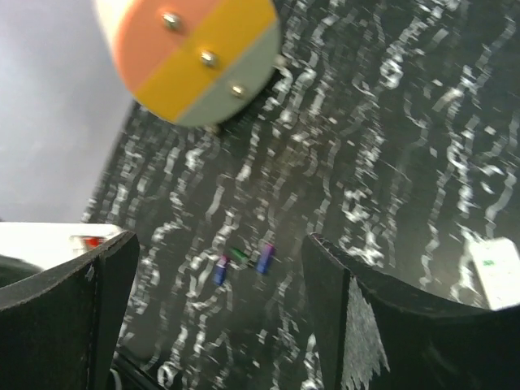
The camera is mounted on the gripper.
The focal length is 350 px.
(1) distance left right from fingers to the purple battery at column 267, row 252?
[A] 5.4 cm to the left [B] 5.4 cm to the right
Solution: [B] 5.4 cm to the right
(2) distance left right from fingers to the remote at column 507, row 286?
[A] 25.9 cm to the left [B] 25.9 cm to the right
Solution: [B] 25.9 cm to the right
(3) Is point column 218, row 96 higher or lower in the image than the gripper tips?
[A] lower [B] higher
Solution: [B] higher
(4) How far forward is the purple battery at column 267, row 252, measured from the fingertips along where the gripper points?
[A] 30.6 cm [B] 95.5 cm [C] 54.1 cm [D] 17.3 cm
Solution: [D] 17.3 cm
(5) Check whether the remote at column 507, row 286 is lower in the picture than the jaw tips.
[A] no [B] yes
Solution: [B] yes
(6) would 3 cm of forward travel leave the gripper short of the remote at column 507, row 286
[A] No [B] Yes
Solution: [B] Yes
